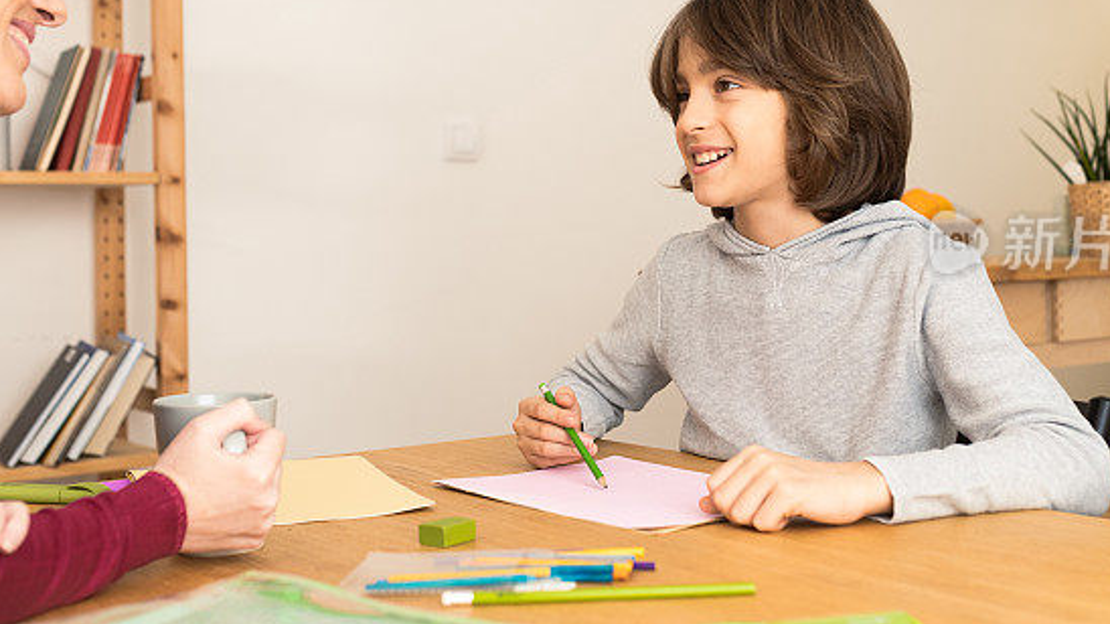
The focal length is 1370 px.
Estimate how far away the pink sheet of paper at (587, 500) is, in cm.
116.8
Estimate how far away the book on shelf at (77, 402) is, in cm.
233.4
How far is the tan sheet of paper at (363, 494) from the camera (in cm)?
118.5
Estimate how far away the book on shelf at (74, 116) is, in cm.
231.4
